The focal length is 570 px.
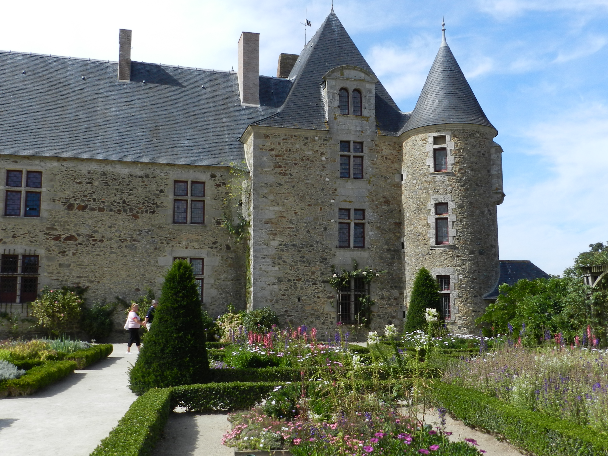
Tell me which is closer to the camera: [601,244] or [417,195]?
[417,195]

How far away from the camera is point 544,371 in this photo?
19.9ft

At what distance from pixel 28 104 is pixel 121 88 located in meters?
2.61

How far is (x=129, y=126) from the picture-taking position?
631 inches

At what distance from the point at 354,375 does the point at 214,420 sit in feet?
6.06

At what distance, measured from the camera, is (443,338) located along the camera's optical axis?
469 inches

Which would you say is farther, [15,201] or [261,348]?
[15,201]

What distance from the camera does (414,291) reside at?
13.9 meters

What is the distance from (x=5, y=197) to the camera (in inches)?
572

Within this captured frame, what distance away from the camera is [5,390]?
781cm

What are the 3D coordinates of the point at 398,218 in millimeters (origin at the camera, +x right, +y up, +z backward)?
(2685, 260, -15921)

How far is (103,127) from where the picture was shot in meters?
15.8

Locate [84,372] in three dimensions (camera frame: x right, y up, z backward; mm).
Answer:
(-3797, -2501, -9889)

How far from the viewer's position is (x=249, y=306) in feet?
48.0

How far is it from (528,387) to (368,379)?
2.11 m

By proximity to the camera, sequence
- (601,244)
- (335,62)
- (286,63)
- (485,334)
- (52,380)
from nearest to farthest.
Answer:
(52,380) → (485,334) → (335,62) → (286,63) → (601,244)

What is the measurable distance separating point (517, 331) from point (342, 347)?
238 inches

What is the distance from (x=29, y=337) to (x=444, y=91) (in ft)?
41.1

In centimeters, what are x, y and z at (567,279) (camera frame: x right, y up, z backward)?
(551, -107, -1170)

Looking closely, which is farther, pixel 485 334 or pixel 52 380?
pixel 485 334

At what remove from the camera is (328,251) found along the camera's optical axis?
15.3 metres

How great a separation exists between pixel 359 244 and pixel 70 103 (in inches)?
359

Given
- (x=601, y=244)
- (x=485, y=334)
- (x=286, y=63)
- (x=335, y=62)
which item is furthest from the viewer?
(x=601, y=244)
